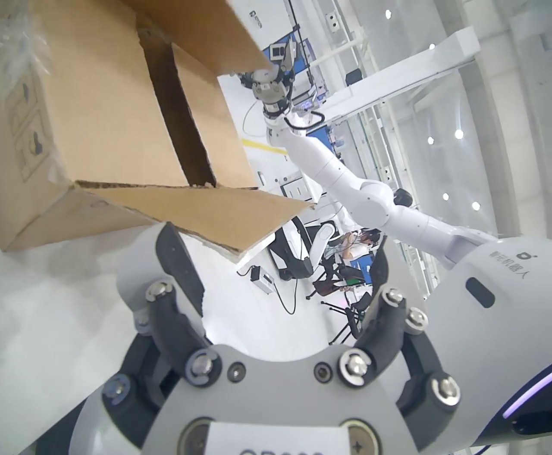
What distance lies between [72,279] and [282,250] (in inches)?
72.18

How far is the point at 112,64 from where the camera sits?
175 millimetres

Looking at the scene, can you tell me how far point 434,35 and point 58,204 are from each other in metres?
7.80

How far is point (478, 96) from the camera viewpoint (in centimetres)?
491.6

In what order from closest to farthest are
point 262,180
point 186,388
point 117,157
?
point 186,388 < point 117,157 < point 262,180

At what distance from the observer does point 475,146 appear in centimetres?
546.7

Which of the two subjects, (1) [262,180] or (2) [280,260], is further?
(1) [262,180]

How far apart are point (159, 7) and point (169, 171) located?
0.21 metres

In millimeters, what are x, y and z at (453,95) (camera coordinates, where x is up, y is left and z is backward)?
(3621, -4725, -5267)

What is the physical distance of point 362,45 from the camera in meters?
5.87

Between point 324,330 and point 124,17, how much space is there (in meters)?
3.27

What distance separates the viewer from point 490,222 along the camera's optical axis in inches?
232.30

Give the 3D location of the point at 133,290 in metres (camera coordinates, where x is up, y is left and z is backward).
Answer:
(-0.025, 0.058, -0.079)

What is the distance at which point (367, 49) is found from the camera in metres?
5.82

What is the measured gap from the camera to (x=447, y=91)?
5309 millimetres

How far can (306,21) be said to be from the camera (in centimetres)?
510.6

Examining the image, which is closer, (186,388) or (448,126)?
(186,388)

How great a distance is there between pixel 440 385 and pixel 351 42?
8.05m

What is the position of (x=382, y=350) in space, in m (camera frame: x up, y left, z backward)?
(-0.040, -0.033, -0.065)

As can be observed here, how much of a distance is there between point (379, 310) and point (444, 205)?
8.12 metres

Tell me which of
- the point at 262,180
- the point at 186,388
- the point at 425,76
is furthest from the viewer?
the point at 425,76

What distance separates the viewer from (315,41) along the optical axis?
549.9cm
